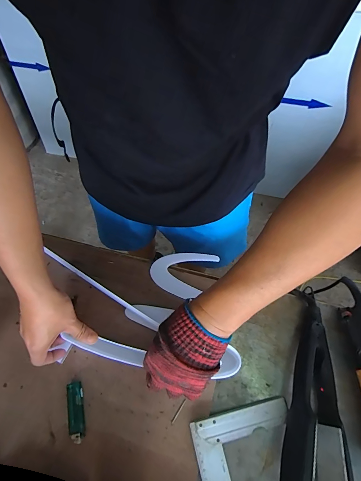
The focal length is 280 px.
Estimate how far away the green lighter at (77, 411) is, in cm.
43.2
